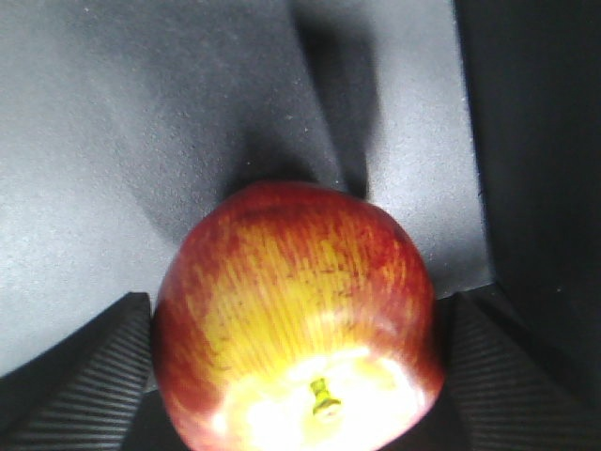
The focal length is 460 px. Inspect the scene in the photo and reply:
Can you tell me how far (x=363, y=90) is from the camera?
142 millimetres

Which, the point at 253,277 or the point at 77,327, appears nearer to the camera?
the point at 253,277

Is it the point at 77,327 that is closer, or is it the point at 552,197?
the point at 552,197

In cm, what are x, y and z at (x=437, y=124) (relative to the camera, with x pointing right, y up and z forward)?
(4.4, 2.8, 15.1)

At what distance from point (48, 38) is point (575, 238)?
0.155 m

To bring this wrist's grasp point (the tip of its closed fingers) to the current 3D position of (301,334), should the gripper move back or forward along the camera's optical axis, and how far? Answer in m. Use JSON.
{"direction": "back", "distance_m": 0.023}

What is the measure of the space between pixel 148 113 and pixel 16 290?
0.294 feet

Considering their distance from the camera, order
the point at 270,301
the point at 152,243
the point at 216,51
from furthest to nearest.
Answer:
1. the point at 152,243
2. the point at 216,51
3. the point at 270,301

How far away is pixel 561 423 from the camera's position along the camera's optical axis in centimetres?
7.4

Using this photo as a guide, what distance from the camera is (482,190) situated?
0.169 metres

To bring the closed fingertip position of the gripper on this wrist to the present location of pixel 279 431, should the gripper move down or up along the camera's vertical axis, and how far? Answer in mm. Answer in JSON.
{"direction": "down", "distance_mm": 18}

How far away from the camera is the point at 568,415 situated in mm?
72

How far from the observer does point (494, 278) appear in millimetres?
195

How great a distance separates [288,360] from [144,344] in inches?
1.53

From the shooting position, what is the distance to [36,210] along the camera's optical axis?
0.157 metres

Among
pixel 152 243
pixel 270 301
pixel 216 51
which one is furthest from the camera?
pixel 152 243

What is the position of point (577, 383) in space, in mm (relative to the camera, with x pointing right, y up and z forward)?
(45, -28, 77)

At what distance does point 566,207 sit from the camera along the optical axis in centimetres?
13.0

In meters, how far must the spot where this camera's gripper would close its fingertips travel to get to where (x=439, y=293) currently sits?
0.094

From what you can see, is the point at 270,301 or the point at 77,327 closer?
the point at 270,301

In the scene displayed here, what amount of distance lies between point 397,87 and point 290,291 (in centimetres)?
7.8

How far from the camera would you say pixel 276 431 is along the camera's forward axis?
0.331 feet

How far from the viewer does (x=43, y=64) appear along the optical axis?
0.436ft

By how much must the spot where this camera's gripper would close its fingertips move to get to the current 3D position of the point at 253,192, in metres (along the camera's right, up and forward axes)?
(-0.012, 0.035, 0.001)

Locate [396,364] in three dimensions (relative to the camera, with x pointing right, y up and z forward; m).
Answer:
(0.021, -0.034, 0.103)

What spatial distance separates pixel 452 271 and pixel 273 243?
10.5cm

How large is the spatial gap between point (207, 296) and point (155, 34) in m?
0.076
